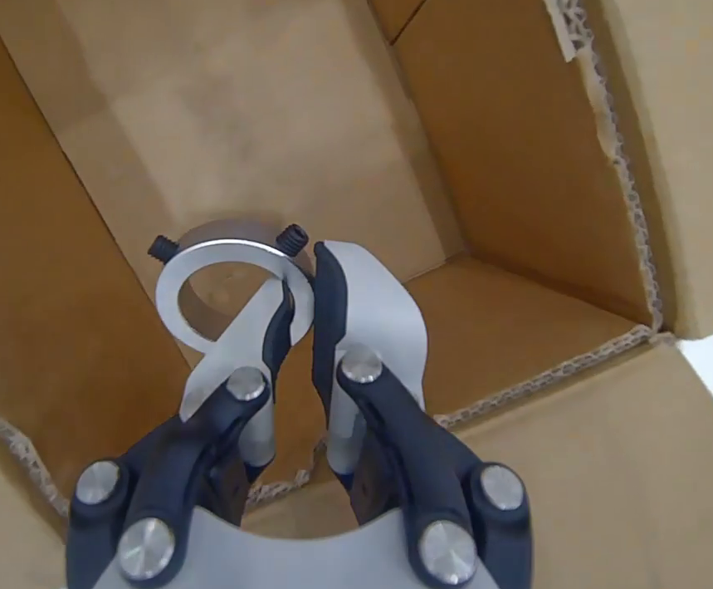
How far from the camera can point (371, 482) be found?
0.269 ft

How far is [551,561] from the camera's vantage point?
0.417ft

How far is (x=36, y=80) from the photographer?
215 millimetres

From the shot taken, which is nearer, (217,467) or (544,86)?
(217,467)

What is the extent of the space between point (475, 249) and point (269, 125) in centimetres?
16.0

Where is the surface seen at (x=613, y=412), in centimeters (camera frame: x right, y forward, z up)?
(8.6, 13.9, -4.0)

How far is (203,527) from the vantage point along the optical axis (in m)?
0.061

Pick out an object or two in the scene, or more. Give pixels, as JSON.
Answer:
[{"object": "metal ring", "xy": [171, 290]}]

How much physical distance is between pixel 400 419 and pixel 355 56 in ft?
0.784

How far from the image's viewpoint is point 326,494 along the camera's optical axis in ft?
0.474

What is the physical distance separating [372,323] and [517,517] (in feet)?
0.154

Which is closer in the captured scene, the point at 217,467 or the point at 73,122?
the point at 217,467

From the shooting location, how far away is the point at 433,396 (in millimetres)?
163

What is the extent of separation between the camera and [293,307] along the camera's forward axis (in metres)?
0.121

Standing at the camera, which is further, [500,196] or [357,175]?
[357,175]

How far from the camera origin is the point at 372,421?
81 mm

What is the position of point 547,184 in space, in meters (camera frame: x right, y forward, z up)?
(0.077, 0.167, 0.045)

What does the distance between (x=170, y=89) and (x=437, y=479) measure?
26.3 centimetres
